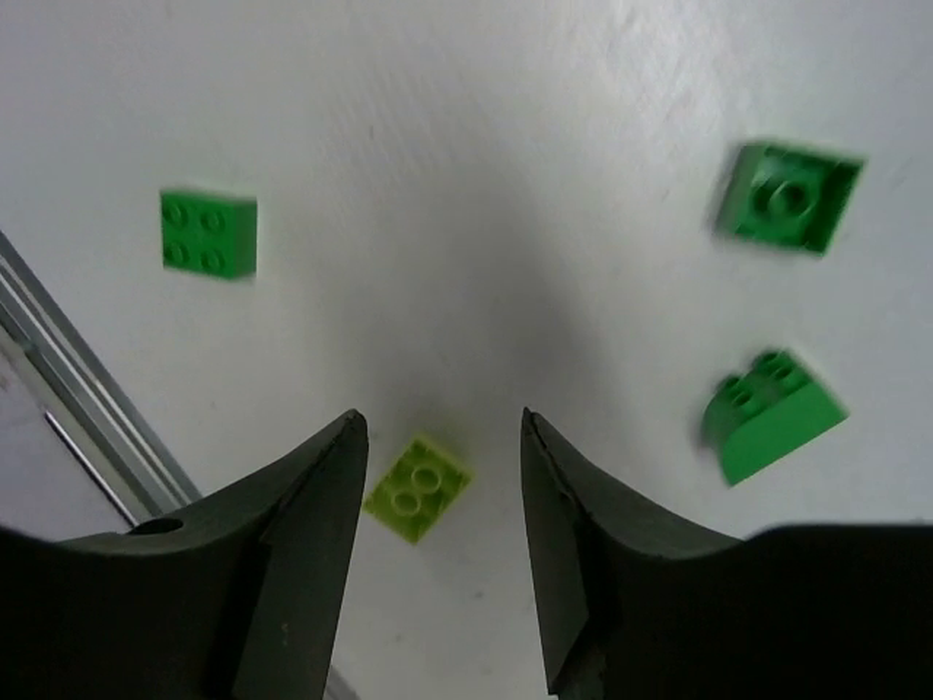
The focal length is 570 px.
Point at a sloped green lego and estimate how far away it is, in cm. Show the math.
Location: (768, 411)
Opposite edges: (743, 376), (789, 451)
Apparent size = √((789 − 743)² + (451 − 376)²) = 88 px
True size ≈ 3.2 cm
Distance = focal length × true size ÷ apparent size = 570 × 3.2 ÷ 88 = 20.7 cm
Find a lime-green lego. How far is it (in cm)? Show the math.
Location: (426, 480)
Opposite edges: (391, 470), (442, 513)
Apparent size = √((442 − 391)² + (513 − 470)²) = 67 px
True size ≈ 2.9 cm
Distance = focal length × true size ÷ apparent size = 570 × 2.9 ÷ 67 = 24.7 cm
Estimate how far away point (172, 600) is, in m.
0.052
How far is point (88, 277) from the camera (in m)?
0.266
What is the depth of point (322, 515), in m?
0.105
